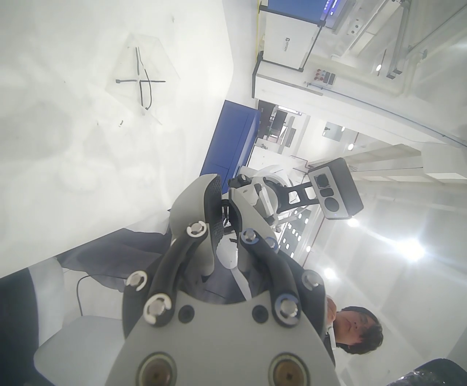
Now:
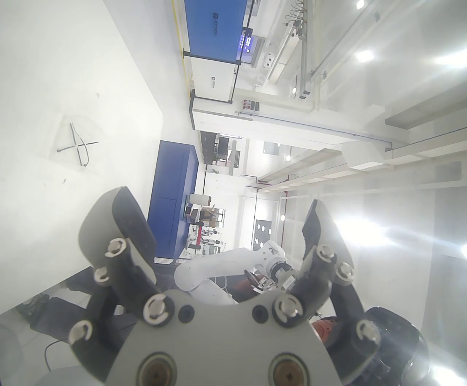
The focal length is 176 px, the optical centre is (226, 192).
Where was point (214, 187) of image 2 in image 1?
[259, 163]
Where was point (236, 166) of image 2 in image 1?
[288, 145]
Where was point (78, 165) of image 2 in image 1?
[139, 106]
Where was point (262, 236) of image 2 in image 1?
[296, 223]
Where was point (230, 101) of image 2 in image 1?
[301, 69]
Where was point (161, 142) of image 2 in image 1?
[225, 102]
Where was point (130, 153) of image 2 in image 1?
[194, 106]
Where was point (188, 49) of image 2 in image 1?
[266, 3]
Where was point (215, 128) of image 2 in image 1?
[275, 99]
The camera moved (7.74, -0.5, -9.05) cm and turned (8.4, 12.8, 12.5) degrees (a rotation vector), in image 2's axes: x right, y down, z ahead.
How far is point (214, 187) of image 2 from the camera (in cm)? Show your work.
In image 1: (259, 163)
Lens distortion: small
Without the rotation = (259, 163) rotated by (-8.4, -12.8, -12.5) degrees = (215, 187)
Shift in x = 215 − 214 = 1 px, too small to triangulate
Estimated depth ≈ 761.3 cm
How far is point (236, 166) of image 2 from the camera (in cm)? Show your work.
In image 1: (288, 145)
Lens distortion: small
Without the rotation = (288, 145) rotated by (-8.4, -12.8, -12.5) degrees = (238, 166)
Shift in x = 238 − 236 = 2 px, too small to triangulate
Estimated depth ≈ 752.1 cm
